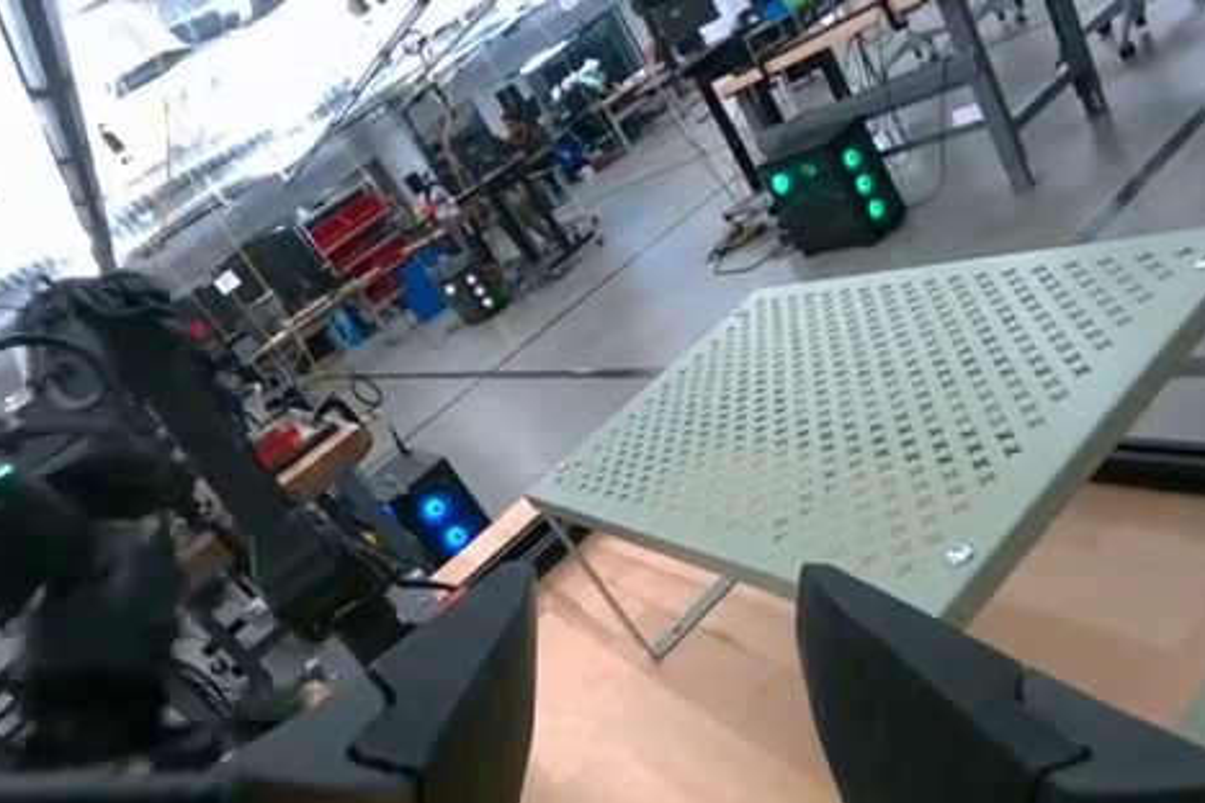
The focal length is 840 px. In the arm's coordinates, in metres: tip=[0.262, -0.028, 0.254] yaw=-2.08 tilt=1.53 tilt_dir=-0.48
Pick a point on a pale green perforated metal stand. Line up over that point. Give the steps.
Pale green perforated metal stand: at (951, 425)
Spot straight below the gripper: below the image
Gap right in the image ~ 0.076 m
Gap up in the image ~ 0.219 m
Image right, in the arm's axes = (cos(yaw), sin(yaw)) = (cos(-2.08), sin(-2.08)) = (-0.487, -0.873)
Image up, in the arm's axes = (-sin(yaw), cos(yaw)) = (0.873, -0.487)
Move = gap right * image right + gap up * image up = 0.076 * (-0.487, -0.873) + 0.219 * (0.873, -0.487) = (0.154, -0.173) m
Goal = tip + move = (0.262, -0.028) + (0.154, -0.173) = (0.416, -0.201) m
Distance to move = sqrt(0.154**2 + (-0.173)**2) = 0.232 m
Lined up to begin with (within 0.02 m)? 0.232 >= 0.02, so no
